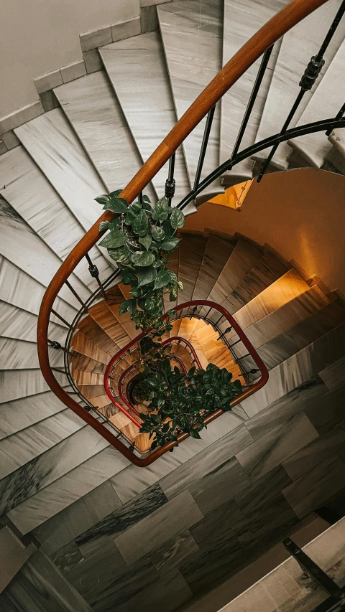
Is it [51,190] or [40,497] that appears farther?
[40,497]

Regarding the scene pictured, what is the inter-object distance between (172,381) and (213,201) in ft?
11.2

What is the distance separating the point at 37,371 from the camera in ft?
12.8

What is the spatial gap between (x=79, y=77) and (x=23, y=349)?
250 cm

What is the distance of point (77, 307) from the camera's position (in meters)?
3.76

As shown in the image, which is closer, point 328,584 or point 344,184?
point 328,584

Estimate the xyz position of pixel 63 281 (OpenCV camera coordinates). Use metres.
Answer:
(-0.73, -0.16, 2.69)

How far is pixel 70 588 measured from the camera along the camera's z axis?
4.23 m

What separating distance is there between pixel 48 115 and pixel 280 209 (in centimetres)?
314

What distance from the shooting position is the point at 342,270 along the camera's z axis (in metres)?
4.99

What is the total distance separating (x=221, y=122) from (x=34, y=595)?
15.7 ft

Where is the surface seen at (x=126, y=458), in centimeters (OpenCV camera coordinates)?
(-47, 158, 416)

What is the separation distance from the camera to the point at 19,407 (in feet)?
13.0

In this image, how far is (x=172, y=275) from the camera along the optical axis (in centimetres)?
239

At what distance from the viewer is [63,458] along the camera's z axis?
14.2ft

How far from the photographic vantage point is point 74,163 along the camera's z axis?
3.52 metres

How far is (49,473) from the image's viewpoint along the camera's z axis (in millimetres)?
4273

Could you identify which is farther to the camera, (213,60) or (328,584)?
(213,60)

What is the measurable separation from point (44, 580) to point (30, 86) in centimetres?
477

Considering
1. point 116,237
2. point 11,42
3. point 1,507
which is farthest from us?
point 1,507

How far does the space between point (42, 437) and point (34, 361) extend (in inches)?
36.0

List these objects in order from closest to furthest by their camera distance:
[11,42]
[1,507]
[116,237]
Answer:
[116,237] < [11,42] < [1,507]

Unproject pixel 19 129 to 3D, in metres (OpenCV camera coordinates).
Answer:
(-1.37, -1.57, 3.57)
